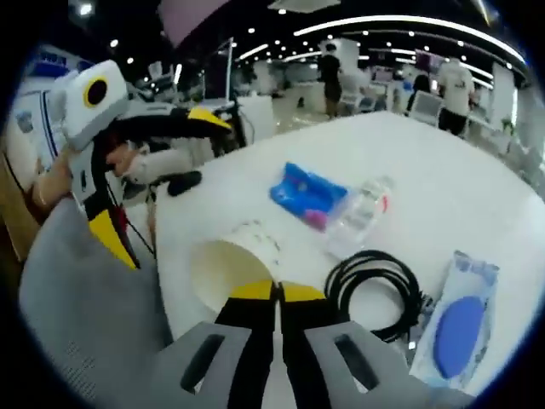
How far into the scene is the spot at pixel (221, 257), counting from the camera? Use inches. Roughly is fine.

4 in

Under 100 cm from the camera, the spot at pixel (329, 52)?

no

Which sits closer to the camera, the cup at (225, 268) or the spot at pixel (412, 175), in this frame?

the cup at (225, 268)

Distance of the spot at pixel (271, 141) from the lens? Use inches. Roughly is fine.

22 in

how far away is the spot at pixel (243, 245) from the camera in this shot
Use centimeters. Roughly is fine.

11 cm

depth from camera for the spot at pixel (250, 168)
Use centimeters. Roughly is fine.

43 cm

